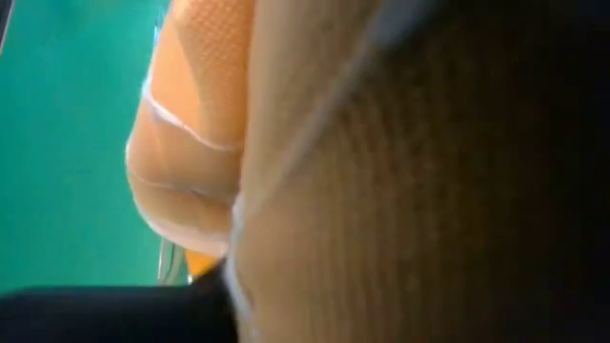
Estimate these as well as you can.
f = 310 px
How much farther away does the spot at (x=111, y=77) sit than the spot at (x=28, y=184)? about 7.1 cm
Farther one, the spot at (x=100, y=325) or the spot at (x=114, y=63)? the spot at (x=114, y=63)
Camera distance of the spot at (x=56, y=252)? about 37.4 cm
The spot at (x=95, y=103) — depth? about 44.3 cm
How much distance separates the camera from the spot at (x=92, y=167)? about 41.4 cm
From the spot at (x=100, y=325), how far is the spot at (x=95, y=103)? about 50.7 cm
